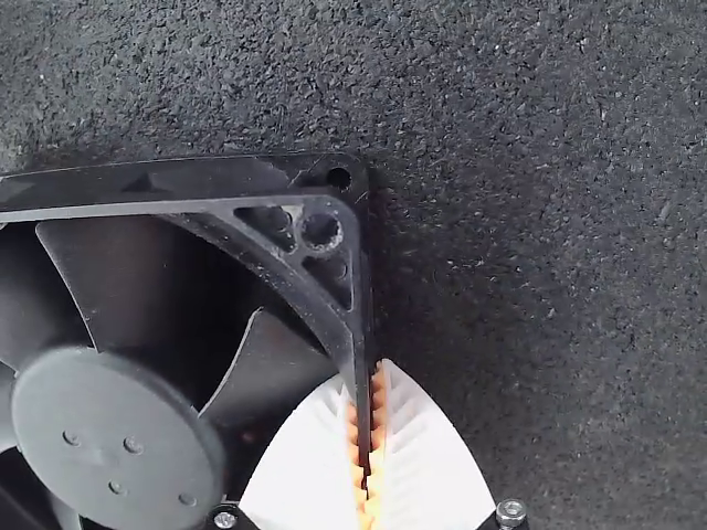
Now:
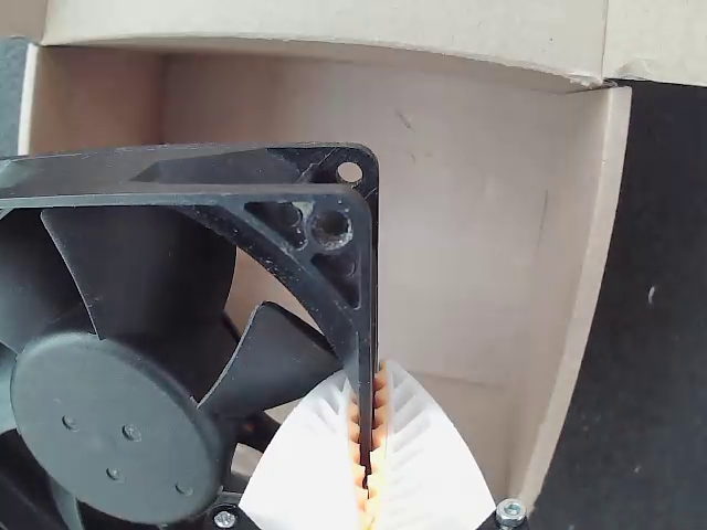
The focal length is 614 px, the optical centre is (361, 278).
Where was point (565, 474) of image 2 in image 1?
out of view
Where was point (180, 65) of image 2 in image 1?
out of view
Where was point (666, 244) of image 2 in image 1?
out of view
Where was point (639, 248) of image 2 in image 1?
out of view
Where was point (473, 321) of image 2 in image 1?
out of view
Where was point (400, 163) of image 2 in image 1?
out of view
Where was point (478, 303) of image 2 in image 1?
out of view
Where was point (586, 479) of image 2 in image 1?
out of view
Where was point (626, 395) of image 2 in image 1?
out of view
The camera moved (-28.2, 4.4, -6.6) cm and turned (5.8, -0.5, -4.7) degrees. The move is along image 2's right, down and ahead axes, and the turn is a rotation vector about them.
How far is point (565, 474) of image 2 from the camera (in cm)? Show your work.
Match in image 1: out of view, so can't triangulate
Depth by eye ≈ 25.2 cm
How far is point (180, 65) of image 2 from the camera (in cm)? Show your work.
Match in image 1: out of view, so can't triangulate
Depth by eye ≈ 24.1 cm
